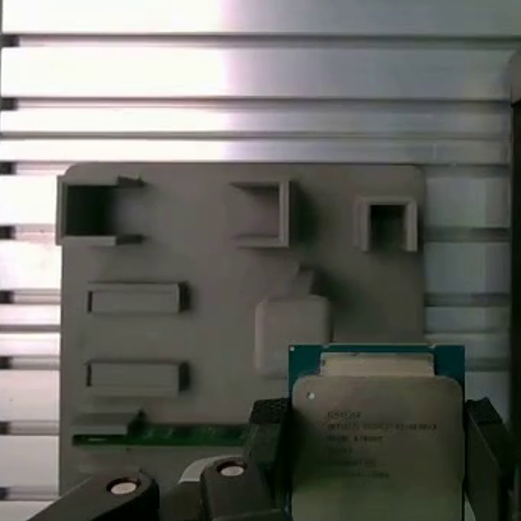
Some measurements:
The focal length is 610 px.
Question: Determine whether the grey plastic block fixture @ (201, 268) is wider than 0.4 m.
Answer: Nope

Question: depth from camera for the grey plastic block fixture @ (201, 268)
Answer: Roughly 14.3 in

